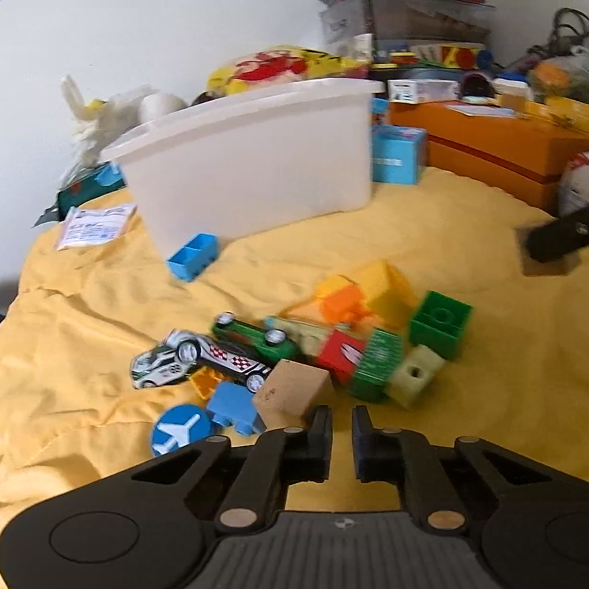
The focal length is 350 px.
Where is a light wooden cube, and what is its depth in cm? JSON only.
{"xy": [293, 394], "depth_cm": 15.8}
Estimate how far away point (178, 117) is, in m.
0.346
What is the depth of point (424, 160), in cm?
43.9
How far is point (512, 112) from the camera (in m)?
0.358
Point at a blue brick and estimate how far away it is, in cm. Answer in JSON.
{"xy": [236, 413], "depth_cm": 16.8}
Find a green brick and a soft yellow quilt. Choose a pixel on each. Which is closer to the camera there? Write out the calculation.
Green brick: pixel (441, 323), depth ≈ 19.7 cm
Soft yellow quilt: pixel (530, 401), depth ≈ 17.1 cm
Compare the depths: 17.1 < 19.7
Answer: soft yellow quilt
